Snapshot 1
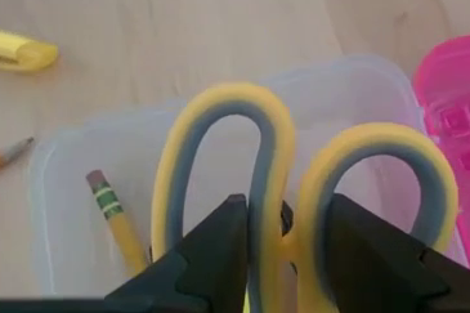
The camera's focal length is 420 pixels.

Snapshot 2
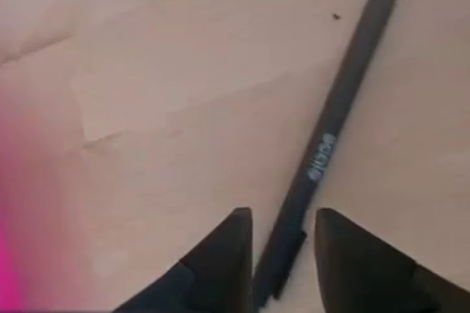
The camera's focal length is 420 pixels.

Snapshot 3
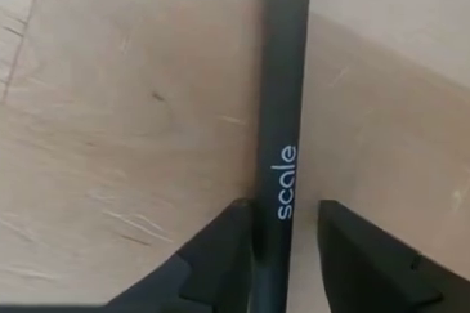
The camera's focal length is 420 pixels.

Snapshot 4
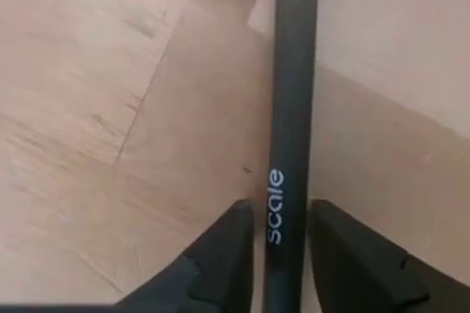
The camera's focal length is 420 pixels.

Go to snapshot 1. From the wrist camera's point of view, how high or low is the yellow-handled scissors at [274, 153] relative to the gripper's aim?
Up 1.9 cm.

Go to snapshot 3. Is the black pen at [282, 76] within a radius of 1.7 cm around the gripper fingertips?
Nope.

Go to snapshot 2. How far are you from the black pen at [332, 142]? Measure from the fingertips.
6.1 cm.

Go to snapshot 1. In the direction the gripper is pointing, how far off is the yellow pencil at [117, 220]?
4.6 cm.

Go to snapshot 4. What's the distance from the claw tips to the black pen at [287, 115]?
3.2 cm.

